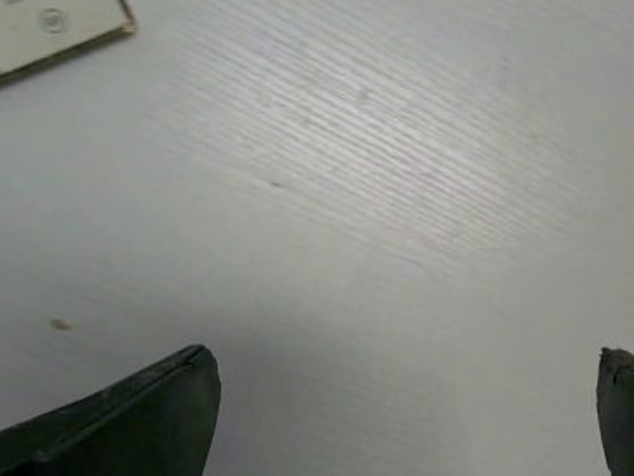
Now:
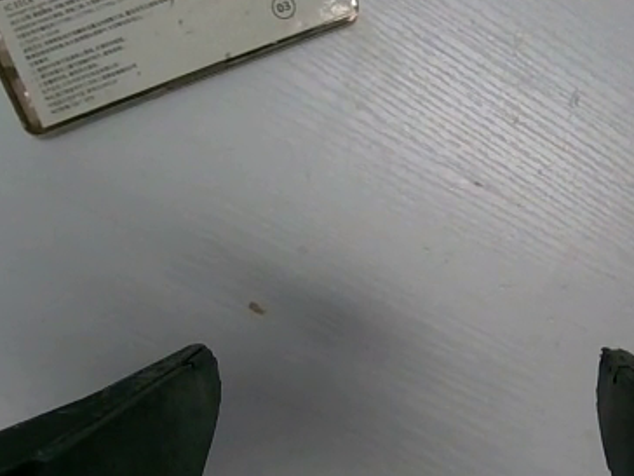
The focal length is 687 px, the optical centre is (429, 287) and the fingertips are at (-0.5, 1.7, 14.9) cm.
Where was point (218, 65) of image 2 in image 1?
out of view
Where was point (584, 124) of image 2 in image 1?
[374, 120]
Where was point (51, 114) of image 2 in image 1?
out of view
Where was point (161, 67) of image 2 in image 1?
out of view
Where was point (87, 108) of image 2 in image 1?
out of view
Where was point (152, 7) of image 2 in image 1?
out of view
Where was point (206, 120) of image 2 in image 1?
out of view
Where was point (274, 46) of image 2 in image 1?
[48, 60]
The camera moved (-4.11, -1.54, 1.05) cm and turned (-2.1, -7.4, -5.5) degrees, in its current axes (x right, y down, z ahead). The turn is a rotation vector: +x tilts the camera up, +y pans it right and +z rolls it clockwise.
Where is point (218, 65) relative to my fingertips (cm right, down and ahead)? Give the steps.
In image 1: out of view, so can't triangulate
Depth by eye ≈ 25.1 cm
Right of the camera = (x - centre x) × depth / focal length = (218 - 429) × 25.1 / 687 = -7.7 cm
Down from the camera = (y - centre y) × depth / focal length = (65 - 287) × 25.1 / 687 = -8.1 cm
Offset = (right, down, depth) - fingertips = (-7.7, -8.1, 25.1) - (-0.5, 1.7, 14.9) = (-7.2, -9.8, 10.2) cm
Would closing now pinch that exact spot? no
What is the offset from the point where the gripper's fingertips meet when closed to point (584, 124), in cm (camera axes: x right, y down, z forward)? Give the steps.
In image 1: (374, 120)
Lens distortion: small
Corrected for the turn = (374, 120) rotated by (2.1, 7.4, 5.5) degrees = (480, 93)
Parallax in x = 480 - 584 = -104 px
Pixels from centre = 480 - 429 = 51 px
Depth = (focal length × move right - pixels from centre × move ahead) / parallax = (687 × (-4.11) - 51 × 1.05) / (-104) = (-2823.57 - 53.55) / (-104) = -2877.12 / (-104) = 27.7 cm
Right of the camera = (x - centre x) × depth / focal length = (584 - 429) × 27.7 / 687 = 6.2 cm
Down from the camera = (y - centre y) × depth / focal length = (124 - 287) × 27.7 / 687 = -6.6 cm
Offset = (right, down, depth) - fingertips = (6.2, -6.6, 27.7) - (-0.5, 1.7, 14.9) = (6.7, -8.3, 12.8) cm
Would closing now pinch that exact spot? no
